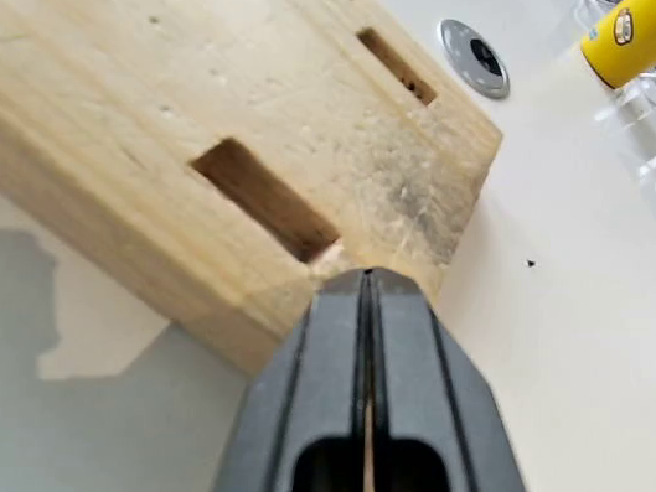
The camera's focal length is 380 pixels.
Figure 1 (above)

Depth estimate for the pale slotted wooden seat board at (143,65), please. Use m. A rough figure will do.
The camera is 0.09 m from the pale slotted wooden seat board at (143,65).
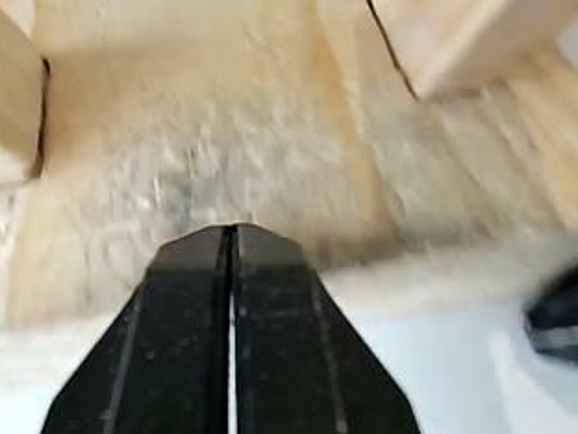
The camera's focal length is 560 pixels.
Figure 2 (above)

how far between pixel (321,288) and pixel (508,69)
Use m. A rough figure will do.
Straight line: 0.07 m.
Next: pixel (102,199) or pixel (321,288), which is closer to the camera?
Pixel (321,288) sits closer.
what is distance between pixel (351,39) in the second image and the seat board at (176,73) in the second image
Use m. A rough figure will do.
I'd say 0.04 m.
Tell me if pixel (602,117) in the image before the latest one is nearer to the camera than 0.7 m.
yes
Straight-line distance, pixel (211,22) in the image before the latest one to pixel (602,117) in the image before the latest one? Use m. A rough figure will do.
0.36 m or so.
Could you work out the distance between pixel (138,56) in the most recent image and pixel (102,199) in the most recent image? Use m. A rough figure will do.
About 0.04 m, straight-line.
